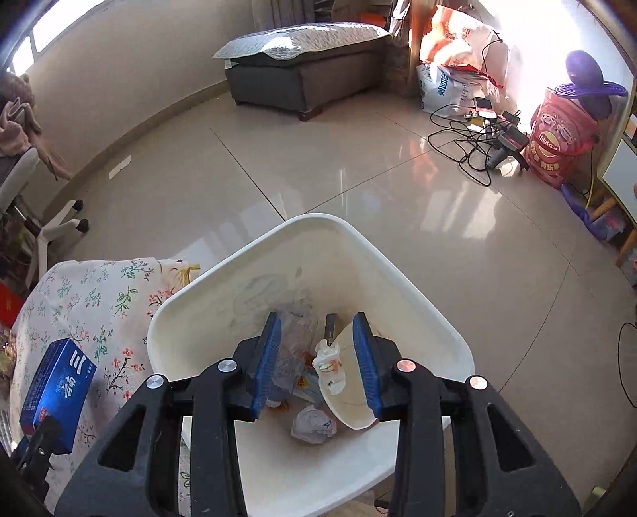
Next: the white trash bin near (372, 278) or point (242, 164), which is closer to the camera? white trash bin near (372, 278)
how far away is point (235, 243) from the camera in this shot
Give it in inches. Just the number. 22.1
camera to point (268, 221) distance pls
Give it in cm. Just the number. 58.6
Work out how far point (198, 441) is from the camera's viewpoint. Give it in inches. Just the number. 1.6
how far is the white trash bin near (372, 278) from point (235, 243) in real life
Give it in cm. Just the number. 42.6
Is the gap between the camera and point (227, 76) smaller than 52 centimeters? no
